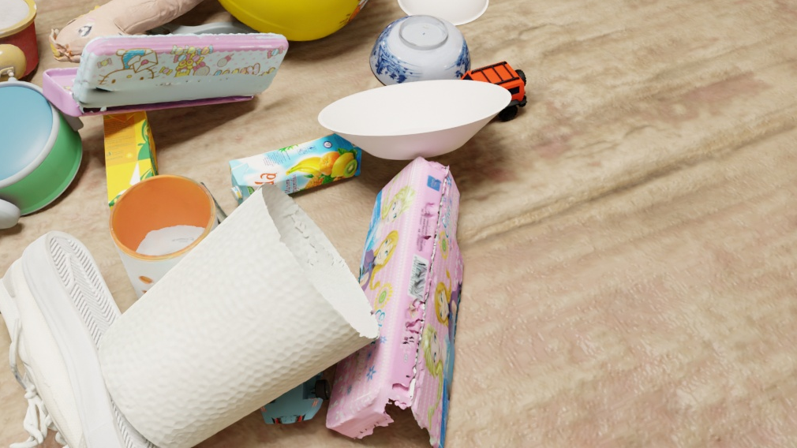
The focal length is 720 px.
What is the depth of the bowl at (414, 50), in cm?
79.7
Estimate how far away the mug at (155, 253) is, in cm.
59.6
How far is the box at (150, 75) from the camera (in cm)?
69.4
